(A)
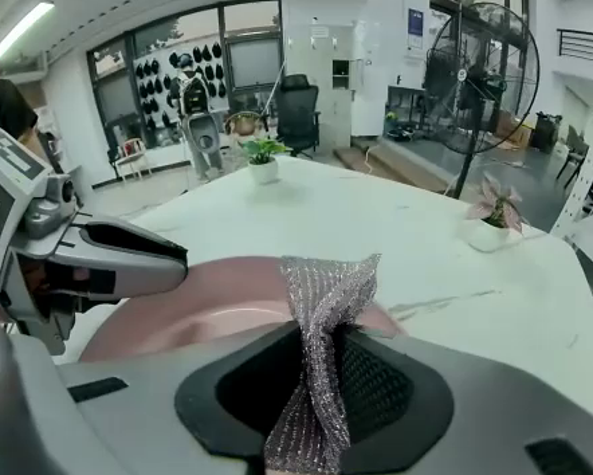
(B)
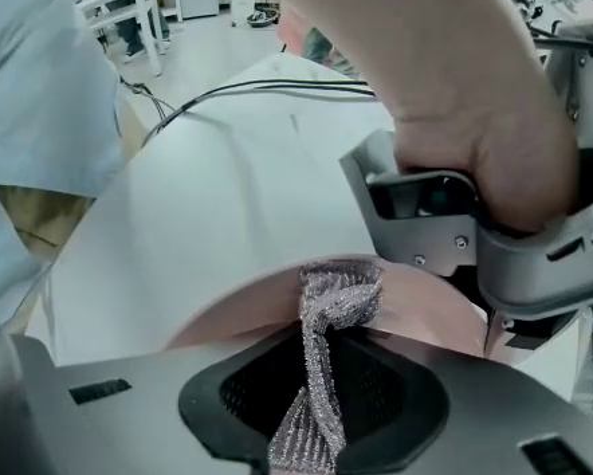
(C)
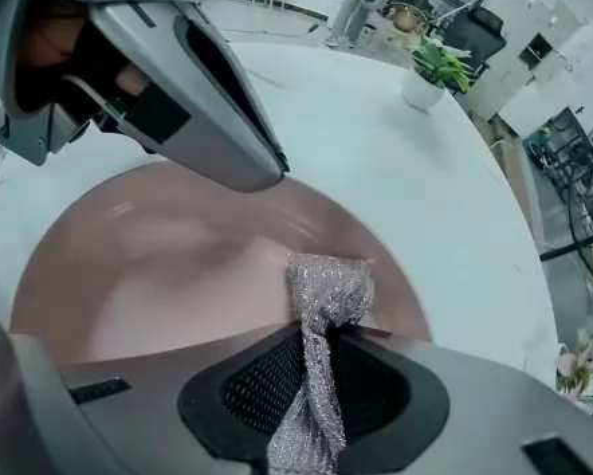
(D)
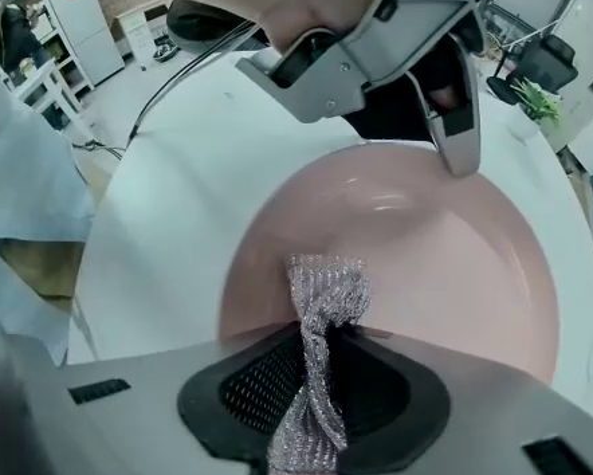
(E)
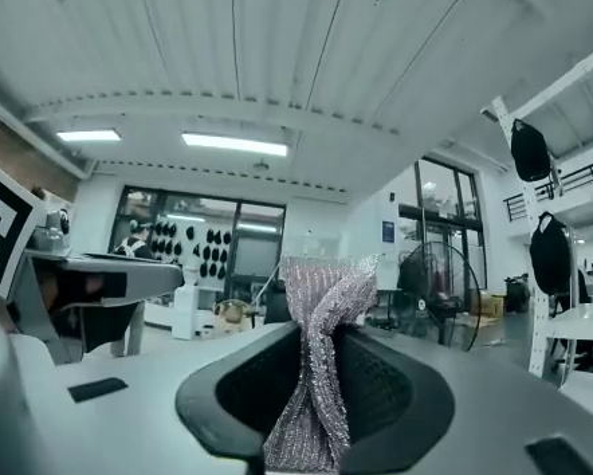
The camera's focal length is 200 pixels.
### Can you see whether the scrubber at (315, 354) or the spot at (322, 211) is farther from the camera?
spot at (322, 211)

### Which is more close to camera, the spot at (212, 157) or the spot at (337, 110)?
spot at (337, 110)

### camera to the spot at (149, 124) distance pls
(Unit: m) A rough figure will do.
2.20

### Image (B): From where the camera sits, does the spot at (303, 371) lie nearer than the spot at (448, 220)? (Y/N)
N

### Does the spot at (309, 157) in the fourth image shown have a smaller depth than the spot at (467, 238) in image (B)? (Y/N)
N

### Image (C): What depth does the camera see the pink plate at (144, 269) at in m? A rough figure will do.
0.11

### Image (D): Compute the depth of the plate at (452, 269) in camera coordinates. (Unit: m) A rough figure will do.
0.14

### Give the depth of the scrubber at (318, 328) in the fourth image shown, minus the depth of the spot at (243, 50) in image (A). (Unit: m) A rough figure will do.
-2.18

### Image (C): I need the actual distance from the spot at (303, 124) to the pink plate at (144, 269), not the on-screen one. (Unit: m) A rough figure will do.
0.18

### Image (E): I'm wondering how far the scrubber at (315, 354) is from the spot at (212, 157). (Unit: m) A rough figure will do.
3.50

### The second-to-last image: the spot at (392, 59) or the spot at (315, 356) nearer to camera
spot at (392, 59)

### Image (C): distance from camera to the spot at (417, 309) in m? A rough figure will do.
0.10

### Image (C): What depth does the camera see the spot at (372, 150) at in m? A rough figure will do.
0.18

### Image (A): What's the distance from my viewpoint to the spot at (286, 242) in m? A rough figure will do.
0.25

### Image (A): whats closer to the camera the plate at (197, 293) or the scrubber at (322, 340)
scrubber

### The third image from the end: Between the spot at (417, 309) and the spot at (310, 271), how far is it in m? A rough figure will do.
0.07

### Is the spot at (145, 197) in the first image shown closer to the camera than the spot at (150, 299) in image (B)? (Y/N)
N

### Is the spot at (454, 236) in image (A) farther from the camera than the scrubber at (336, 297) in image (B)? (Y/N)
Y

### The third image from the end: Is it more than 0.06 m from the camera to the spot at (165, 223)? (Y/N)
Y

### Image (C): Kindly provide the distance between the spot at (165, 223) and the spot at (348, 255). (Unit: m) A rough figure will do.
0.12

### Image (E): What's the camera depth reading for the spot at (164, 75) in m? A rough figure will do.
1.49

